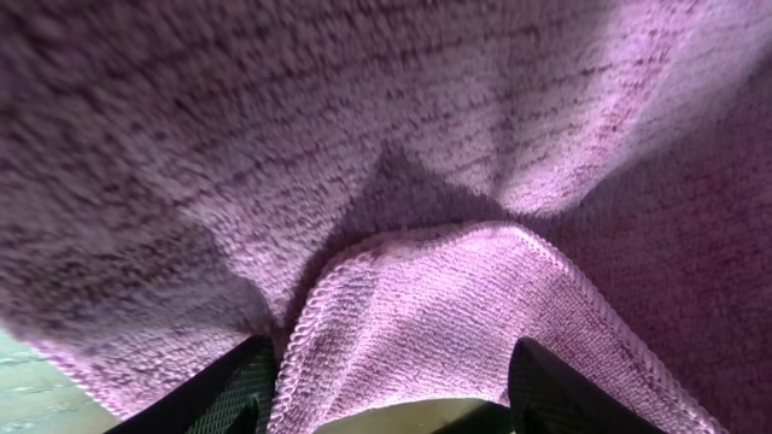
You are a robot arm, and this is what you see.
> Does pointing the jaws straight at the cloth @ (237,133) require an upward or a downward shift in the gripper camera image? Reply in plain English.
Looks like up.
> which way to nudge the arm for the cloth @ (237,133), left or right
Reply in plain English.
Confirmed: left.
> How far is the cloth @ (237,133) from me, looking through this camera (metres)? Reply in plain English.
It's roughly 0.065 m from the lens.
